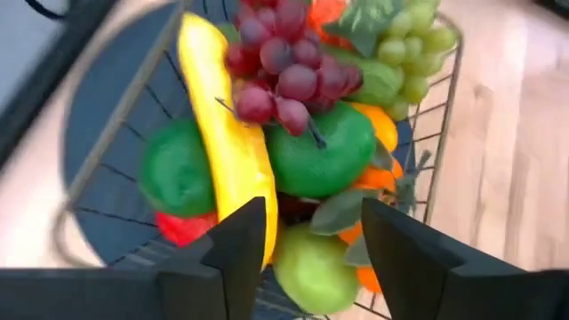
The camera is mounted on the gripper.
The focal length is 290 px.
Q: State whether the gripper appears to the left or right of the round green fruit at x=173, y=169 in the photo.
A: right
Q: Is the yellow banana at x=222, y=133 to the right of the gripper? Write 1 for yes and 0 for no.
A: 0
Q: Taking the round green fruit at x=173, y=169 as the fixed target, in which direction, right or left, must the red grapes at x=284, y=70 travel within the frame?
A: left
